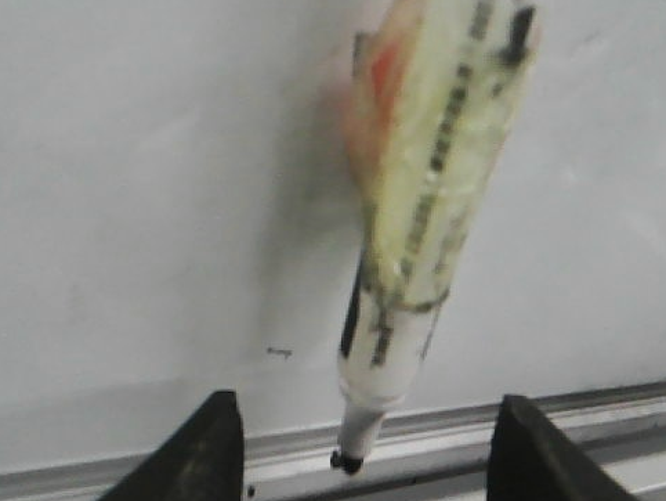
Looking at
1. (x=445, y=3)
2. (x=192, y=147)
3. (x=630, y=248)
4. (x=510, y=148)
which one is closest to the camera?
(x=445, y=3)

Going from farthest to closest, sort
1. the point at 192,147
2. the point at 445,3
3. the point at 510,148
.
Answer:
the point at 510,148 → the point at 192,147 → the point at 445,3

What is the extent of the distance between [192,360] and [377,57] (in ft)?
0.226

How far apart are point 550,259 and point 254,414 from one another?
0.074m

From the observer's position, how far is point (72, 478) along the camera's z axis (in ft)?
0.462

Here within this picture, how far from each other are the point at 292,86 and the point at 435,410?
3.96 inches

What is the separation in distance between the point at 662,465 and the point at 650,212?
0.466 ft

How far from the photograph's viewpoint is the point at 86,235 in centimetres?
10.8

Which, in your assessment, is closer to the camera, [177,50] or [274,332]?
[177,50]

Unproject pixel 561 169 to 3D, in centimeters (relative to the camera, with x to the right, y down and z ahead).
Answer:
(4.6, -1.6, 13.4)

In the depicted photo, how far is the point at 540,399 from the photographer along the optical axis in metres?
0.187

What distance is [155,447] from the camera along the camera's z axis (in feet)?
0.472

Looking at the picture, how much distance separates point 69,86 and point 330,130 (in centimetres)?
3.9

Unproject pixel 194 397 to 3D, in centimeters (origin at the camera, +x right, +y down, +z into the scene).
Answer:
(-2.8, 2.9, 13.9)

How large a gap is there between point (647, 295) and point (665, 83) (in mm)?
65

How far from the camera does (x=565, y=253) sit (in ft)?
0.496

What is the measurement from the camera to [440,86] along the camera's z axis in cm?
8.2

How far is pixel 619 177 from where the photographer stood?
0.142 meters

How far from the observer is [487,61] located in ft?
0.263

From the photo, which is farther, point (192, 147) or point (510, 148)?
point (510, 148)

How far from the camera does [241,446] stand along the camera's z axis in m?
0.106

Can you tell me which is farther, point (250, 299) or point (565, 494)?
point (250, 299)

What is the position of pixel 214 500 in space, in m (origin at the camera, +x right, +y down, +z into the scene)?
(-0.016, 0.033, 0.092)
